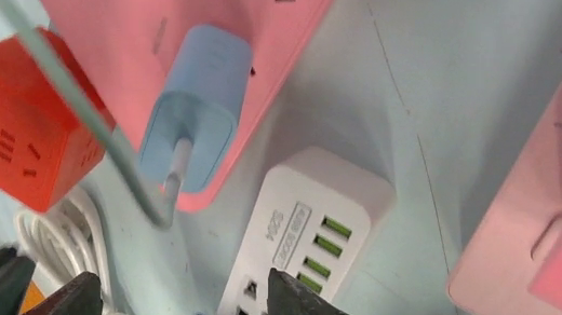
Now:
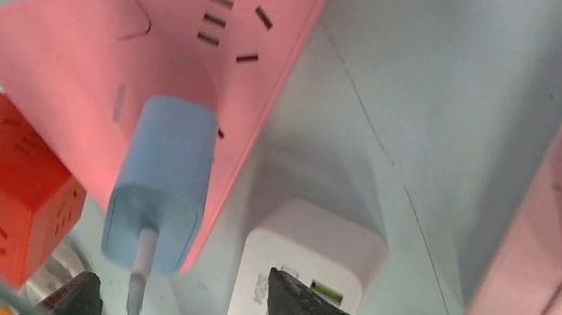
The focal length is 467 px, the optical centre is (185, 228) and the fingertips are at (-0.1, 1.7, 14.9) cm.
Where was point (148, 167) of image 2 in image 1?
[191, 79]
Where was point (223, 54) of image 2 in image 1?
out of view
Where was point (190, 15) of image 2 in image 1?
out of view
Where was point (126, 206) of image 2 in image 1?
[168, 114]
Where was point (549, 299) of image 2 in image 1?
[541, 232]
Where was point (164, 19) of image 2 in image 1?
out of view
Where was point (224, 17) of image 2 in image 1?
out of view
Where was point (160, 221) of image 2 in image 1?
[196, 133]
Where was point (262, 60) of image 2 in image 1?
[299, 0]
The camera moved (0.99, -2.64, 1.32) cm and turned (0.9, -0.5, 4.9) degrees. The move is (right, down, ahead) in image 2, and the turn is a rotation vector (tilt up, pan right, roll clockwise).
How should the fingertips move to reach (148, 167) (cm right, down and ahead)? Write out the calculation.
In image 1: (191, 79)
Lens distortion: small
Corrected for the turn = (191, 79) rotated by (-0.9, 0.5, -4.9) degrees = (183, 87)
Shift in y = 87 − 167 = -80 px
Pixels from centre = 87 − 228 = -141 px
Depth = (focal length × move down − pixels from centre × move ahead) ÷ shift = (467 × (-2.64) − (-141) × 1.32) ÷ (-80) = (-1232.88 − (-186.12)) ÷ (-80) = -1046.76 ÷ (-80) = 13.1 cm
Right of the camera = (x − centre x) × depth ÷ focal length = (148 − 185) × 13.1 ÷ 467 = -1.0 cm
Down from the camera = (y − centre y) × depth ÷ focal length = (167 − 228) × 13.1 ÷ 467 = -1.7 cm
From the fingertips = (right, down, depth) − fingertips = (-1.0, -1.7, 13.1) − (-0.1, 1.7, 14.9) = (-0.9, -3.4, -1.8) cm
Between the fingers? no
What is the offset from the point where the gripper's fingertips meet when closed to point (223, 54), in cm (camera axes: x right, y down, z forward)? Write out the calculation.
In image 1: out of view, so can't triangulate
Depth ≈ 15.3 cm
Right of the camera = (x − centre x) × depth ÷ focal length = (223 − 185) × 15.3 ÷ 467 = 1.2 cm
Down from the camera = (y − centre y) × depth ÷ focal length = (54 − 228) × 15.3 ÷ 467 = -5.7 cm
From the fingertips = (right, down, depth) − fingertips = (1.2, -5.7, 15.3) − (-0.1, 1.7, 14.9) = (1.3, -7.4, 0.4) cm
Between the fingers? no
